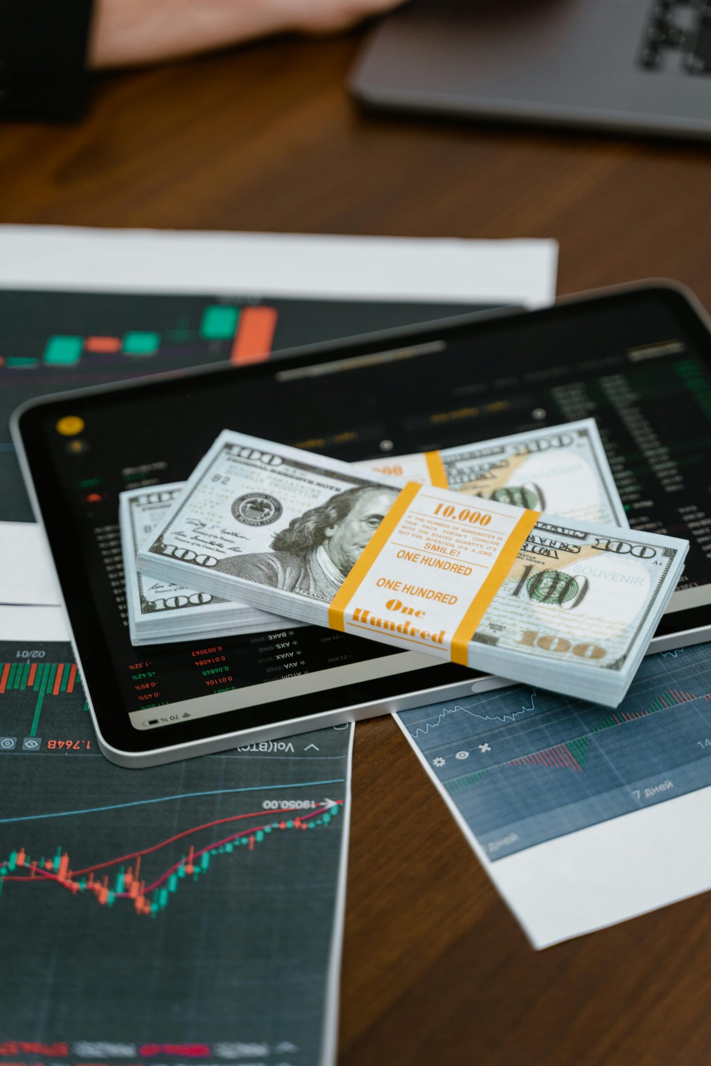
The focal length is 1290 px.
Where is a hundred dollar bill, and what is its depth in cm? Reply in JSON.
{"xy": [419, 567], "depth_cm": 38.5}
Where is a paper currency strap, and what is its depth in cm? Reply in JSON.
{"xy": [431, 570], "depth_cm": 38.4}
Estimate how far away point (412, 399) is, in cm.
45.7
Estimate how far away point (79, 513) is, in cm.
43.3
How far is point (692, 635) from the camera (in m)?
0.39
